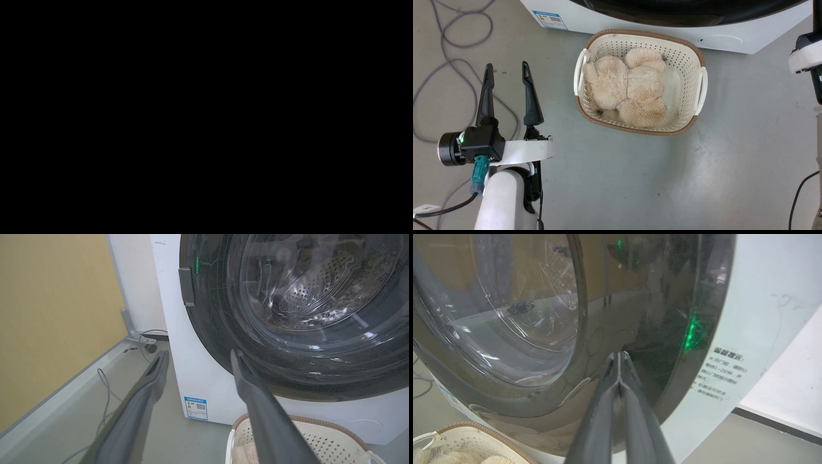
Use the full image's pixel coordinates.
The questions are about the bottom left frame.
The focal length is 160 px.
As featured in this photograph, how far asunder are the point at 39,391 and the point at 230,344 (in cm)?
75.9

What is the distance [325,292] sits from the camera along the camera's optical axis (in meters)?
0.29

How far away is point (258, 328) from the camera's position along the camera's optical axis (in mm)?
326

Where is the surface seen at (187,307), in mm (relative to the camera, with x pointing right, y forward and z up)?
(-28, 276, 67)

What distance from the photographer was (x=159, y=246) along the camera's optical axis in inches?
10.30

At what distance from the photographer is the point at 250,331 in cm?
31.2

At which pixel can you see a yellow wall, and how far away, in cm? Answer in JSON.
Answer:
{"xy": [57, 314], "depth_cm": 60.7}

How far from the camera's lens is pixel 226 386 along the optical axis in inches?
16.17

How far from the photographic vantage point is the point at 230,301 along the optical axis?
0.920 feet

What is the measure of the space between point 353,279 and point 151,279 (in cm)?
85.3

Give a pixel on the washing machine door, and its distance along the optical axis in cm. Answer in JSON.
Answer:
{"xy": [303, 314], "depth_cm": 31.5}

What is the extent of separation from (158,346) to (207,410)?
2.126 ft

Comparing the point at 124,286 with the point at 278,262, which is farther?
the point at 124,286

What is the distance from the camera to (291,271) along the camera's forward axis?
10.94 inches

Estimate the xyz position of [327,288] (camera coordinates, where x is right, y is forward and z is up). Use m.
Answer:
(0.233, 0.285, 0.107)

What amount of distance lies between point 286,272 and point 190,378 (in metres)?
0.32

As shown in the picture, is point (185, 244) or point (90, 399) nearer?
point (185, 244)

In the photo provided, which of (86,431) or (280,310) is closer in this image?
(280,310)

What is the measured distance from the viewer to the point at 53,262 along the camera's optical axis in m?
0.56
